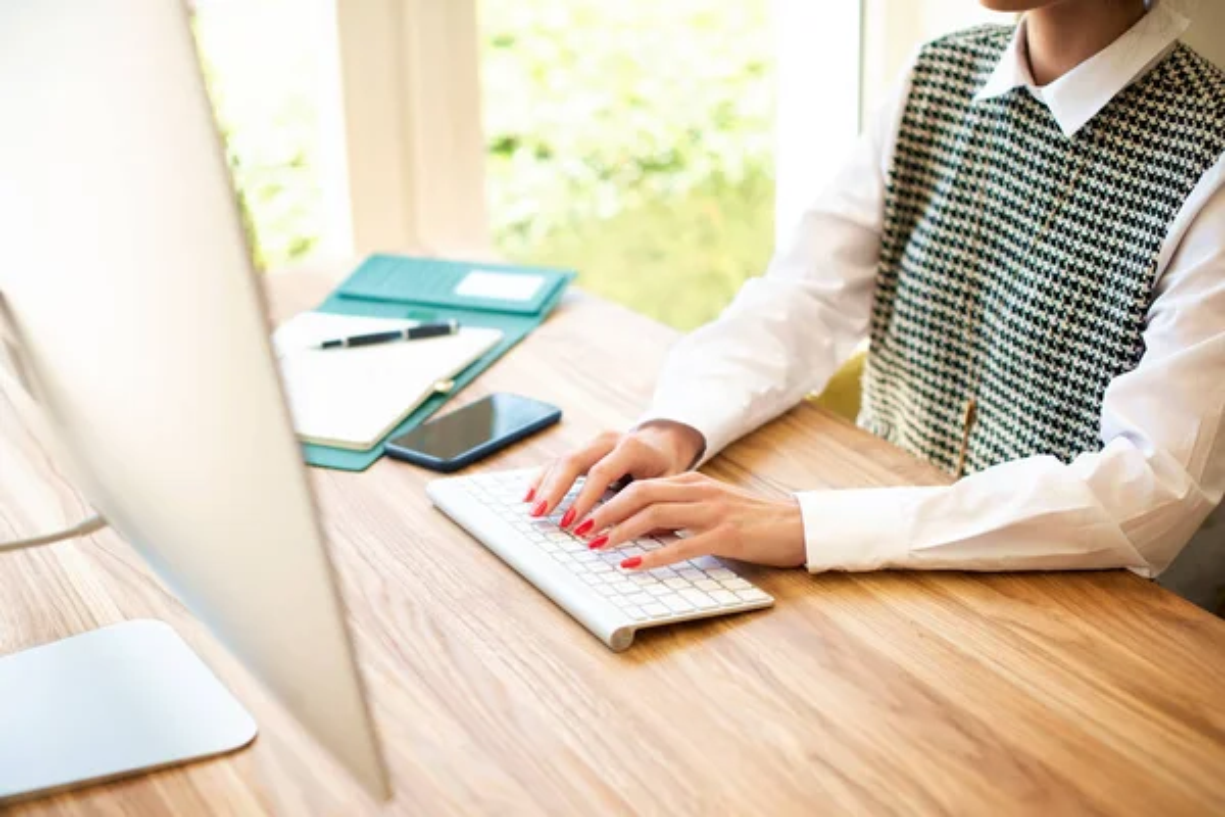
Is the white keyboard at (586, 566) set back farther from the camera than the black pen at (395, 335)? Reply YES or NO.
NO
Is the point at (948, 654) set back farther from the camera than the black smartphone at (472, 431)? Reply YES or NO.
NO
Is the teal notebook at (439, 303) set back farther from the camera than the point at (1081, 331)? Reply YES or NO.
YES
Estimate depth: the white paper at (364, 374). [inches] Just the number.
71.6
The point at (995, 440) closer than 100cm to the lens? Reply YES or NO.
NO
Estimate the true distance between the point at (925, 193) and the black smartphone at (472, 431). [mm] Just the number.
463
